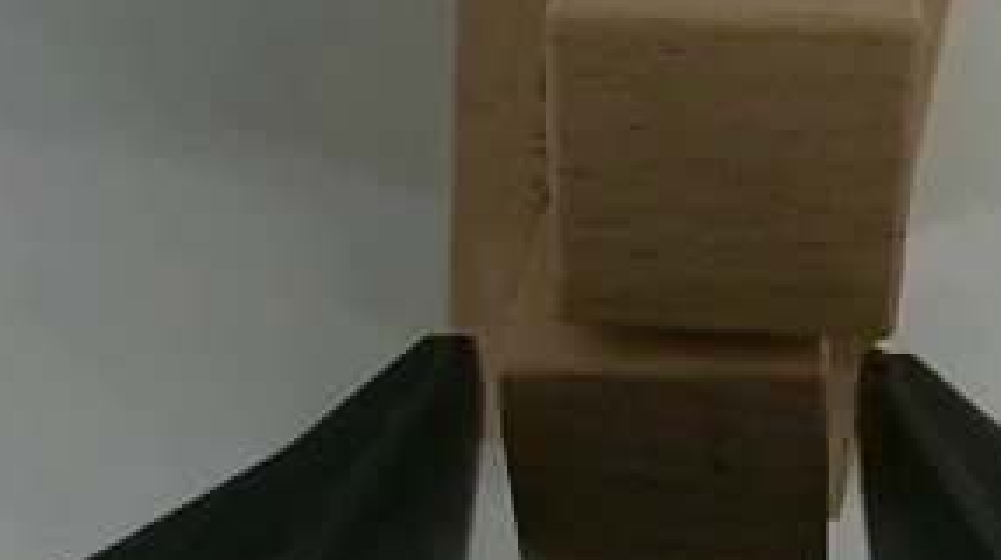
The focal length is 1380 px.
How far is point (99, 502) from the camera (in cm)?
19.6
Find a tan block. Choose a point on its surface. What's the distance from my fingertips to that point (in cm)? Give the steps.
Where the fingertips would meet: pixel (657, 375), depth: about 14.9 cm
Tan block: pixel (670, 453), depth: about 12.6 cm
Ahead = object depth - fingertip depth = 12.6 - 14.9 = -2.3 cm
Right of the fingertips: about 0.2 cm
Down from the fingertips: about 0.4 cm
Distance = sqrt(ahead^2 + right^2 + down^2) = sqrt((-2.3)^2 + 0.2^2 + 0.4^2) = 2.3 cm
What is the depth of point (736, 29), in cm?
10.7
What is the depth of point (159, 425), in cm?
18.8
